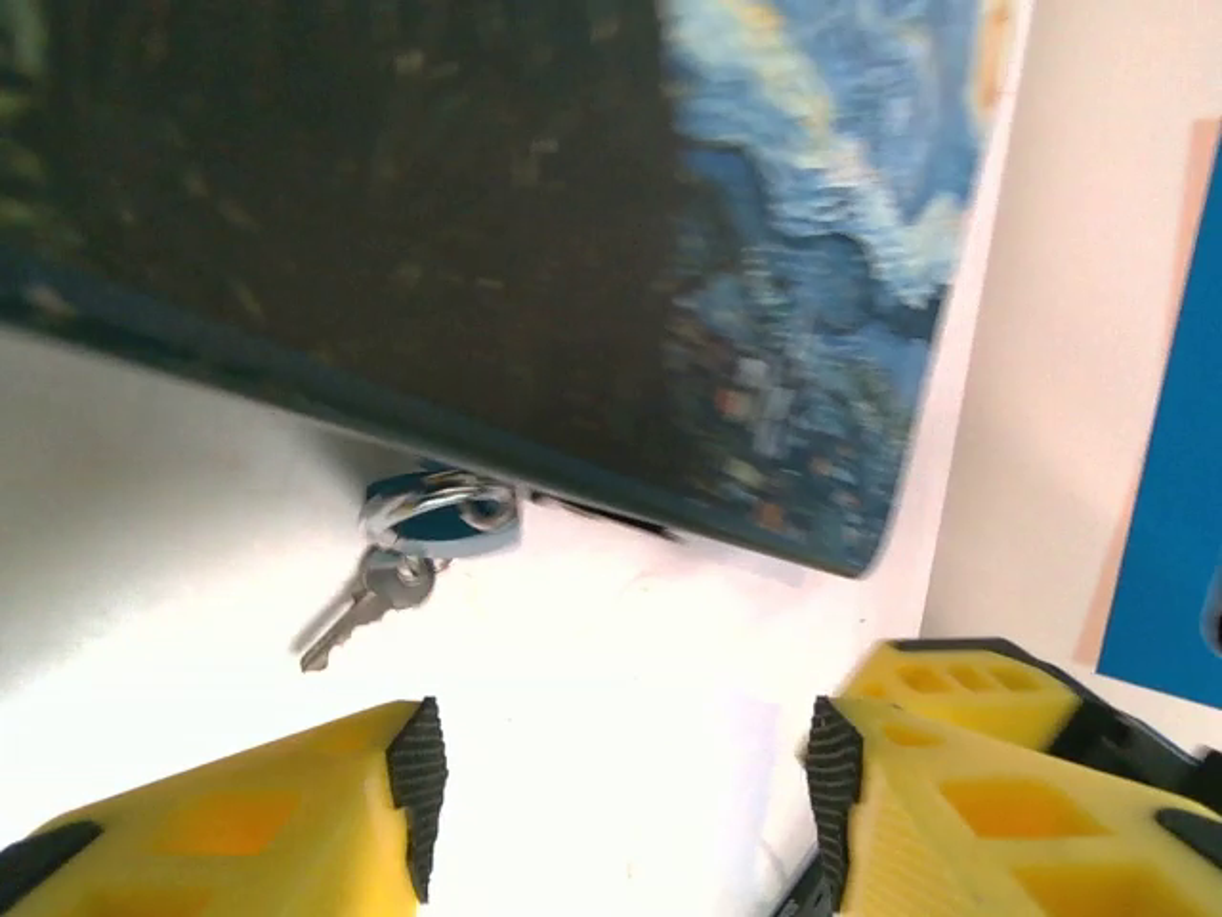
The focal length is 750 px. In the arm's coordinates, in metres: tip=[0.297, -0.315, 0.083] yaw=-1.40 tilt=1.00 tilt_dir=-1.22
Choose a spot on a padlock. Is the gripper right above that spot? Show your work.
Padlock: pixel (442, 516)
Going straight down, the gripper lands at: (297, 600)
Error right in the picture ~ 0.024 m
Error up in the picture ~ 0.010 m
Picture right, in the arm's axes = (cos(yaw), sin(yaw)) = (cos(-1.40), sin(-1.40)) = (0.170, -0.985)
Picture up, in the arm's axes = (-sin(yaw), cos(yaw)) = (0.985, 0.170)
Move = error right * picture right + error up * picture up = 0.024 * (0.170, -0.985) + 0.010 * (0.985, 0.170) = (0.014, -0.022) m
Goal = tip + move = (0.297, -0.315) + (0.014, -0.022) = (0.311, -0.337) m
Length of the move = sqrt(0.014**2 + (-0.022)**2) = 0.026 m
Lined up (within 0.02 m)? 0.026 >= 0.02, so no
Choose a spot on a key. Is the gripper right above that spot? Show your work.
Key: pixel (361, 608)
Going straight down, the gripper lands at: (297, 600)
Error right in the picture ~ 0.012 m
Error up in the picture ~ -0.007 m
Picture right, in the arm's axes = (cos(yaw), sin(yaw)) = (cos(-1.40), sin(-1.40)) = (0.170, -0.985)
Picture up, in the arm's axes = (-sin(yaw), cos(yaw)) = (0.985, 0.170)
Move = error right * picture right + error up * picture up = 0.012 * (0.170, -0.985) + (-0.007) * (0.985, 0.170) = (-0.005, -0.013) m
Goal = tip + move = (0.297, -0.315) + (-0.005, -0.013) = (0.292, -0.328) m
Length of the move = sqrt((-0.005)**2 + (-0.013)**2) = 0.014 m
Lined up (within 0.02 m)? 0.014 < 0.02, so yes
